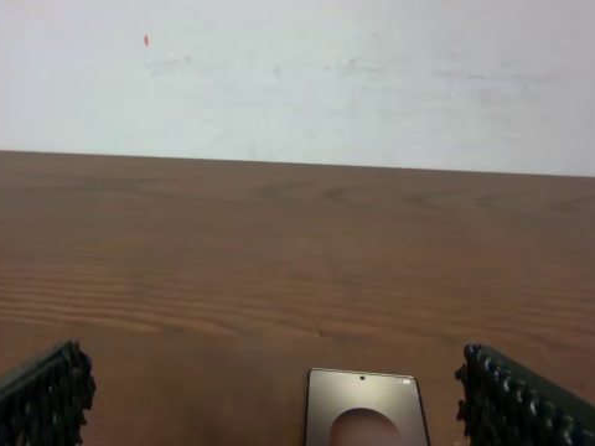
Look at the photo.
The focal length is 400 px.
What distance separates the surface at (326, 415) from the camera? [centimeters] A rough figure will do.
That's 26 centimeters.

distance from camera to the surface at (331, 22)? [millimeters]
Looks like 516 millimeters.

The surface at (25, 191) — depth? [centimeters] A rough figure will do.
49 centimeters from the camera.

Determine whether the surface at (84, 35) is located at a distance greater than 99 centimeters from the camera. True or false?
false

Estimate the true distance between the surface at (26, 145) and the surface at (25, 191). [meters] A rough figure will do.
~0.14 meters

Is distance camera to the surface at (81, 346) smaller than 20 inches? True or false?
true

